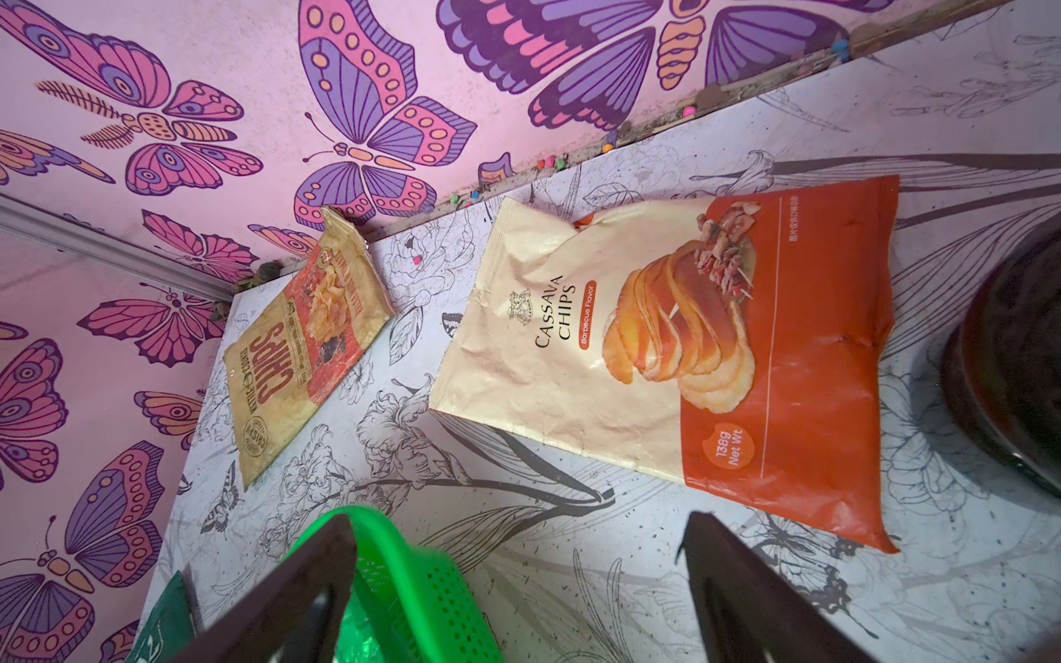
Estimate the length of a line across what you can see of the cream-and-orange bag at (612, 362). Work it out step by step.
True size ≈ 28.4 cm
Edges: (443, 361), (877, 364)
Size in the image = √((877 − 443)² + (364 − 361)²) = 434 px
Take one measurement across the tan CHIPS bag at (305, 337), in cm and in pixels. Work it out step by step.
True size ≈ 28.3 cm
Edges: (236, 441), (366, 248)
Size in the image = √((366 − 236)² + (441 − 248)²) = 233 px
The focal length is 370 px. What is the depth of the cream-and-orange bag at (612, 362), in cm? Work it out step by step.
Distance = focal length × true size / size in the image = 370 × 28.4 / 434 = 24.2 cm
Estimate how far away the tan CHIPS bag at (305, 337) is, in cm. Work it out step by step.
Distance = focal length × true size / size in the image = 370 × 28.3 / 233 = 44.9 cm
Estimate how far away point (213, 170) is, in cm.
43.4
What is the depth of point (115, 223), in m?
0.53
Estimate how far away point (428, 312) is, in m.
0.40
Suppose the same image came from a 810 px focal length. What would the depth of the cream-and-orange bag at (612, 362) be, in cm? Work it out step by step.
Distance = focal length × true size / size in the image = 810 × 28.4 / 434 = 53.0 cm
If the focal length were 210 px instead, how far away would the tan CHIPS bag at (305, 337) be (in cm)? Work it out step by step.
Distance = focal length × true size / size in the image = 210 × 28.3 / 233 = 25.5 cm
